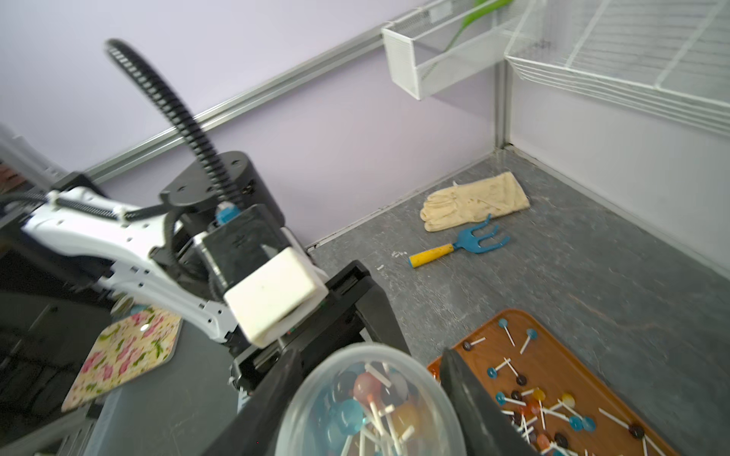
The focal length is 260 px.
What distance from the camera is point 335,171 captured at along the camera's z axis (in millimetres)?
683

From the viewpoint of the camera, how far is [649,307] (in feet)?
1.307

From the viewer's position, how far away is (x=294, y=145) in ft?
2.027

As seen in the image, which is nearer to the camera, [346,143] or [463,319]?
[463,319]

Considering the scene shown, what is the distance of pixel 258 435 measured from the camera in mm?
62

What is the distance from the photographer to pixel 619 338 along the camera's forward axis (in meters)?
0.387

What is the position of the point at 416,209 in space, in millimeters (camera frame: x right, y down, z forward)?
(137, -32, 711)

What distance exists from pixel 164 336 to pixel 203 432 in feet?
1.039

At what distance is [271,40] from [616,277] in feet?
2.468

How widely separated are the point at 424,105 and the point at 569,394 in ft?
1.991

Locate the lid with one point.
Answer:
[371,398]

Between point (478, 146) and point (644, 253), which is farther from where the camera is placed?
point (478, 146)

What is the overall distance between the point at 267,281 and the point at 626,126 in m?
0.653

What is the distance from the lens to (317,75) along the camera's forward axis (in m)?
0.537

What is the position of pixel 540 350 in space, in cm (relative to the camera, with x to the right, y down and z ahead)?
(27.4, 19.1, 40.6)

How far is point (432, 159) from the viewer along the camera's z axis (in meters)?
0.751

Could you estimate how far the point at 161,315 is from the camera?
75.5 centimetres

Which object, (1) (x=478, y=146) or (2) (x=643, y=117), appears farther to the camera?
(1) (x=478, y=146)
